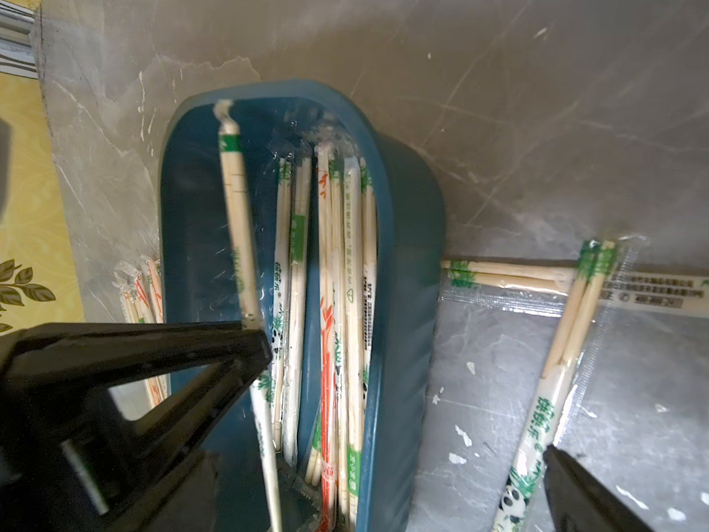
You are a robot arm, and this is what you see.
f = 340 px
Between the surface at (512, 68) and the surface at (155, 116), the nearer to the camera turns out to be the surface at (512, 68).
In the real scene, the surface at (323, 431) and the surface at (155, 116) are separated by 31cm, point to point.
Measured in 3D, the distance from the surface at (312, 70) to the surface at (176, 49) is 17cm.
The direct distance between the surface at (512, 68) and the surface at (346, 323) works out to 13cm.
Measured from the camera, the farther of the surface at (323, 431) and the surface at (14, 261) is the surface at (14, 261).
